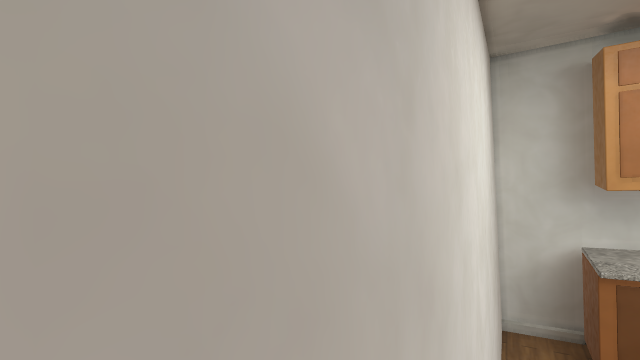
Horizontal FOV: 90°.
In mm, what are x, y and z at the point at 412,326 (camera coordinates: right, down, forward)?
(116, 184, 404)

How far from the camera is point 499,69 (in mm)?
3123

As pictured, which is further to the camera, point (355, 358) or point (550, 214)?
point (550, 214)

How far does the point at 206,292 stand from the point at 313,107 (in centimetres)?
13.3

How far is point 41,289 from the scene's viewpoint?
8.7cm

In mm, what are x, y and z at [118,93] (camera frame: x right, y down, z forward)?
(-67, -29, 107)

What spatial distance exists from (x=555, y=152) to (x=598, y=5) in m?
1.298

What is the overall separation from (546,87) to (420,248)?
330.3 centimetres

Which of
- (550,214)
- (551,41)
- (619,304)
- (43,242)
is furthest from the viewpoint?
(550,214)

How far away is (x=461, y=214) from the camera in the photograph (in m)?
0.857

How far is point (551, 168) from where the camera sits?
9.836ft

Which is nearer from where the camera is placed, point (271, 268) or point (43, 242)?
point (43, 242)

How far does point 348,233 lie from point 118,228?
176 millimetres

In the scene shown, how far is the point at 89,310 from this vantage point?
97 millimetres

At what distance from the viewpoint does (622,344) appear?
7.585ft

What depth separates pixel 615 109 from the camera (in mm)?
2361

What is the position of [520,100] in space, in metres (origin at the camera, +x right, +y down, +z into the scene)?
(1.914, -0.759, 3.064)

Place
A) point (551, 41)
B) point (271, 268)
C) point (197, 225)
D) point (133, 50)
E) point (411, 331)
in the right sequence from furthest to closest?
point (551, 41) → point (411, 331) → point (271, 268) → point (197, 225) → point (133, 50)

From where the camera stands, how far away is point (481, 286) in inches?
51.94

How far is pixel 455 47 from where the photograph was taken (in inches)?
34.72

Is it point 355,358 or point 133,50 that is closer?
point 133,50

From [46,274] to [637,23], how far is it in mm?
3739

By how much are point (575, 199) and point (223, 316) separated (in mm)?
3668
